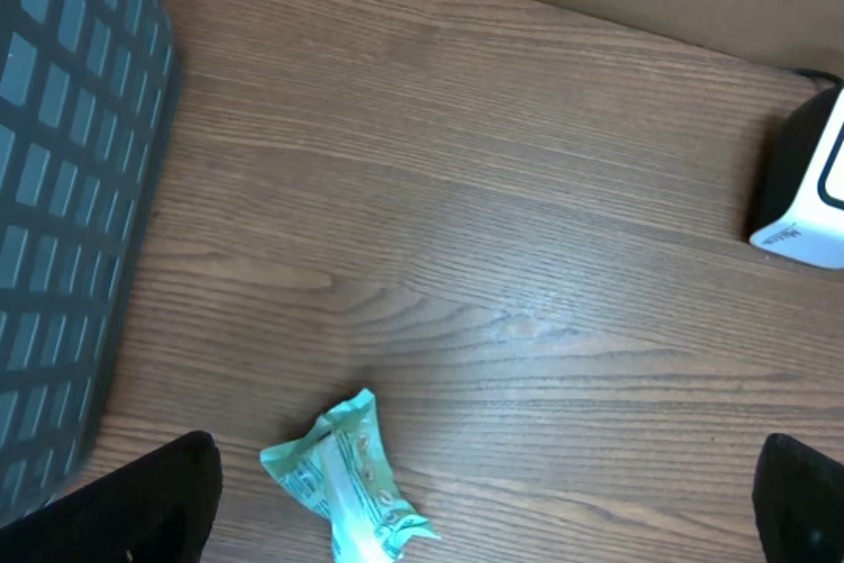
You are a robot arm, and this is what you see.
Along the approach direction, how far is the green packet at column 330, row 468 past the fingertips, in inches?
About 6.3 inches.

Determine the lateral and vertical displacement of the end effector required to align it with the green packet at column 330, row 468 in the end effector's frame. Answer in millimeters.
Left 92 millimeters, down 168 millimeters.

